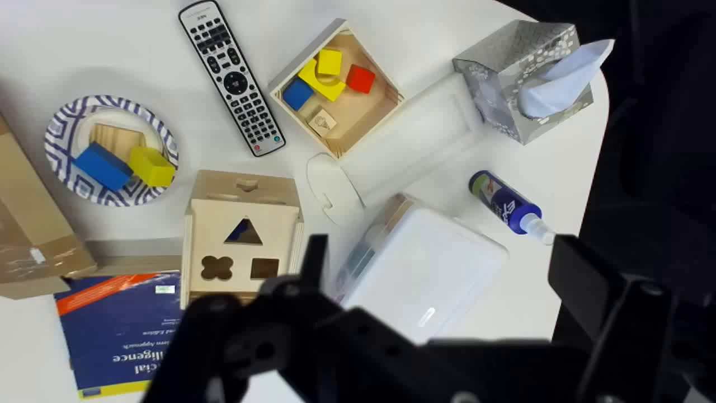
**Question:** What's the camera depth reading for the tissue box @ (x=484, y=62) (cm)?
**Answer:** Close to 54.5 cm.

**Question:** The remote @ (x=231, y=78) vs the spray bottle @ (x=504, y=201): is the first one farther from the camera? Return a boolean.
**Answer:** False

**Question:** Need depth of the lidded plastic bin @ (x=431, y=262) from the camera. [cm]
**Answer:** I'd estimate 63.7 cm.

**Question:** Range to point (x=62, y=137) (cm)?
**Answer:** I'd say 51.5 cm.

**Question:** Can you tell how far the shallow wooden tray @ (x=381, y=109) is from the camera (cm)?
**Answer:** Roughly 58.9 cm.

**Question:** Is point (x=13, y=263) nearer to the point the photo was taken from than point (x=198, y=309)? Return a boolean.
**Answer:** False

